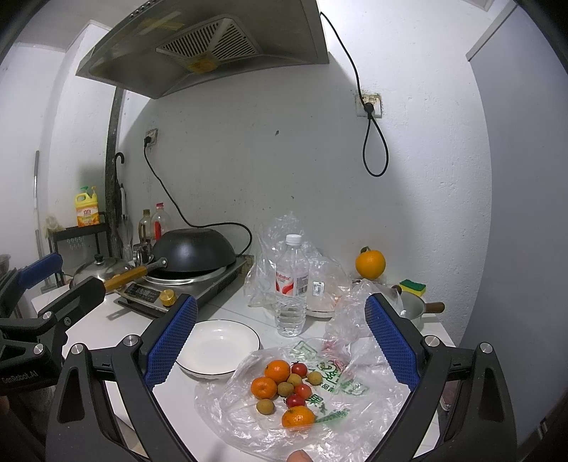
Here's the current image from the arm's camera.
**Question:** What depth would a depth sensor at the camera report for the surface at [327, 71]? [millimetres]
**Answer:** 641 mm

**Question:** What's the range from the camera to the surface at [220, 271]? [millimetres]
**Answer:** 617 mm

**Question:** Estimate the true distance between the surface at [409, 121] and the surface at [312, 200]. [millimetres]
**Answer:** 465 mm

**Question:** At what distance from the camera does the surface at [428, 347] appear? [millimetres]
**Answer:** 60 mm

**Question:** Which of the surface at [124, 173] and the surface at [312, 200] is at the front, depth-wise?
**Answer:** The surface at [312, 200]

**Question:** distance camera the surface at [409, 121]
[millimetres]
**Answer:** 595 mm

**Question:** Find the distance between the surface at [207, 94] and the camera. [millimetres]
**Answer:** 781 mm

